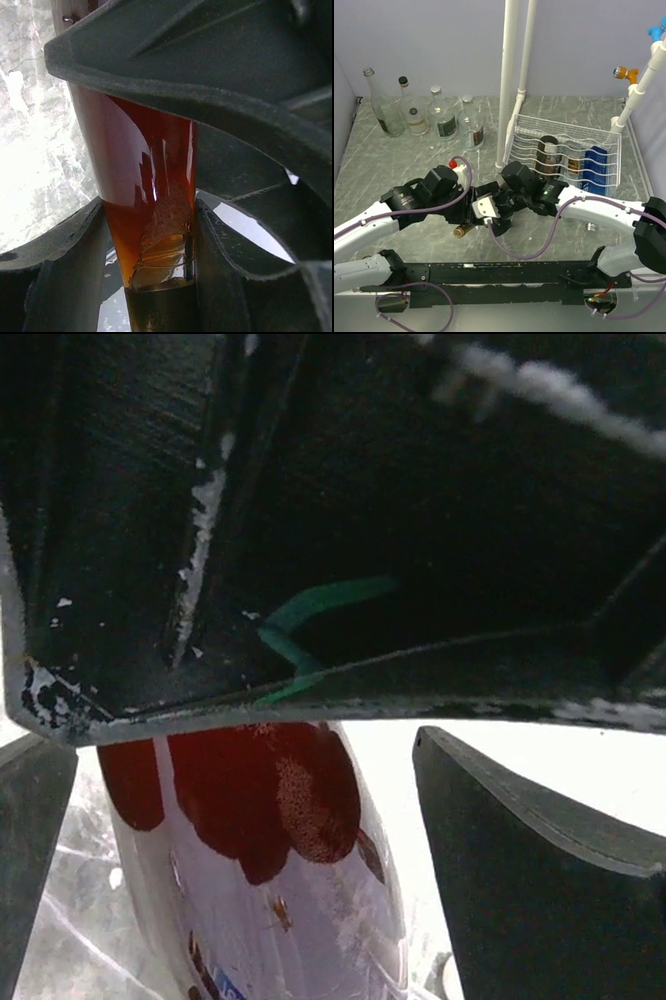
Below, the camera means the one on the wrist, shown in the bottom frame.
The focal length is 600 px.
the red blotch located at (261, 860) separation from fingertips	1.9 inches
